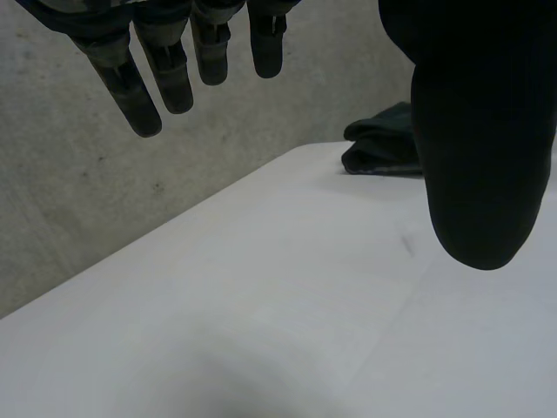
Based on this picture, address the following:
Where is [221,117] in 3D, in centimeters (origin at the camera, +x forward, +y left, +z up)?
(79.7, 13.5, 22.1)

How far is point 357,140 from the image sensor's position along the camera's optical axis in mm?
616

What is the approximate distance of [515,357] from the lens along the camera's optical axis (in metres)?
0.229

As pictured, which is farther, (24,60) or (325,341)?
(24,60)

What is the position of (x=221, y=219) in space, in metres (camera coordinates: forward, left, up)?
(0.629, 0.106, -0.015)

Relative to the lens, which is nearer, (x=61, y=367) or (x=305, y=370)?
(x=305, y=370)

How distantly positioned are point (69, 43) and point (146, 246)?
36.6 cm

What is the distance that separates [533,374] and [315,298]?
182mm

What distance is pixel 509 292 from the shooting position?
281mm

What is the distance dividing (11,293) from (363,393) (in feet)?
1.890

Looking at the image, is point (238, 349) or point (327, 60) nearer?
point (238, 349)

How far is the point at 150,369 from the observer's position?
321 mm

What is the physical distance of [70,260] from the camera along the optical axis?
1.970ft

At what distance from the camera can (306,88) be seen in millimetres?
996

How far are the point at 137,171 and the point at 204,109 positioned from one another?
20.9 centimetres

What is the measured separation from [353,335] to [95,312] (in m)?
0.354

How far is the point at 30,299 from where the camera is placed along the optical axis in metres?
0.561

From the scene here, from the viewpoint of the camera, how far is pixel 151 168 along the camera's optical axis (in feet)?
2.262

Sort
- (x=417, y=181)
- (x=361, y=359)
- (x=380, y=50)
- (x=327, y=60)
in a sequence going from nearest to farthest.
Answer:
1. (x=361, y=359)
2. (x=417, y=181)
3. (x=327, y=60)
4. (x=380, y=50)

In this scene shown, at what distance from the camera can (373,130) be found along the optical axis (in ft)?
1.890

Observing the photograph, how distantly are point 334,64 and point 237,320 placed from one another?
0.956 m

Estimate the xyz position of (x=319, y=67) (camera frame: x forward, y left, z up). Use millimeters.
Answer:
(1028, -122, 436)

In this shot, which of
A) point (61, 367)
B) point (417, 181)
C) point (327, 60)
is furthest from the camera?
point (327, 60)
